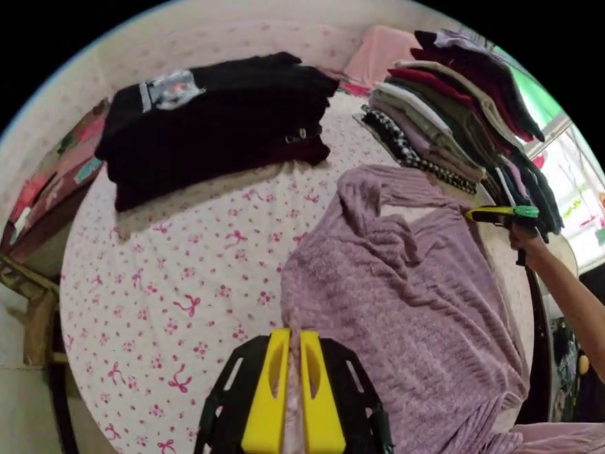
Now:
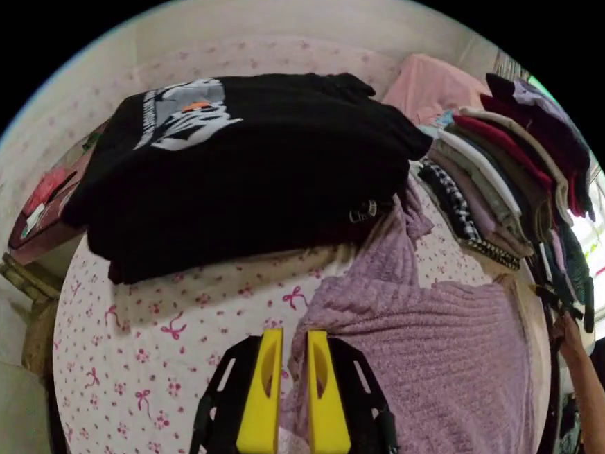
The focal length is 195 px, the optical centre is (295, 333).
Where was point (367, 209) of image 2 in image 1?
[299, 134]
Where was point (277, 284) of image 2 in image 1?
[239, 189]
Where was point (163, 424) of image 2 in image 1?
[153, 290]
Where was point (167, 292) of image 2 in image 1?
[160, 207]
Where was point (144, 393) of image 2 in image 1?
[140, 273]
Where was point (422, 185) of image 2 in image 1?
[365, 127]
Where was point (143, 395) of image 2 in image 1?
[138, 274]
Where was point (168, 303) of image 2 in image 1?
[161, 213]
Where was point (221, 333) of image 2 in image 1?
[199, 221]
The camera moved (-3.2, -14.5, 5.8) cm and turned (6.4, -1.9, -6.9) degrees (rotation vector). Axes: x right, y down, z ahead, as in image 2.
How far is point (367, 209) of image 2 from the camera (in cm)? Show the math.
Same point in image 1: (299, 134)
Lens distortion: too large to triangulate
Estimated depth: about 19.1 cm
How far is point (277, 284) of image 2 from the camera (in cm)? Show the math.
Same point in image 1: (239, 189)
Lens distortion: too large to triangulate
Estimated depth: about 21.3 cm
